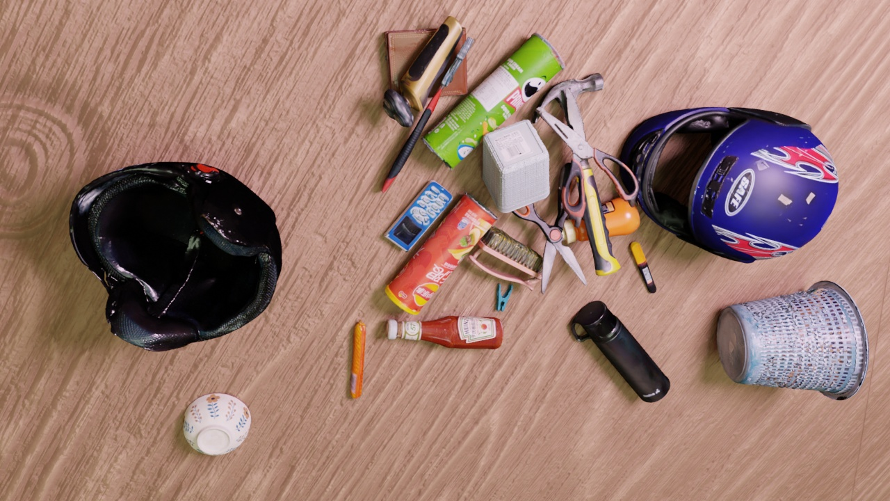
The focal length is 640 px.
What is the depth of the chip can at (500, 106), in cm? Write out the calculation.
Edge pixels: (436, 155), (552, 46)
Physical size parallel to the image plane ≈ 24.4 cm
Size in pixels = √((552 − 436)² + (155 − 46)²) = 159 px
Distance = focal length × physical size ÷ size in pixels = 640 × 24.4 ÷ 159 = 98.2 cm
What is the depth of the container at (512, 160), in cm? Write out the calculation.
Edge pixels: (516, 122), (516, 209)
Physical size parallel to the image plane ≈ 13.6 cm
Size in pixels = 209 − 122 = 87 px
Distance = focal length × physical size ÷ size in pixels = 640 × 13.6 ÷ 87 = 100.0 cm
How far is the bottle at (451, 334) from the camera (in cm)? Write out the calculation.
Edge pixels: (386, 332), (503, 332)
Physical size parallel to the image plane ≈ 20.6 cm
Size in pixels = 503 − 386 = 117 px
Distance = focal length × physical size ÷ size in pixels = 640 × 20.6 ÷ 117 = 112.7 cm
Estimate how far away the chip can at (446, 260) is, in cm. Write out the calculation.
Edge pixels: (481, 205), (396, 305)
Physical size parallel to the image plane ≈ 21.9 cm
Size in pixels = √((481 − 396)² + (305 − 205)²) = 131 px
Distance = focal length × physical size ÷ size in pixels = 640 × 21.9 ÷ 131 = 107.0 cm
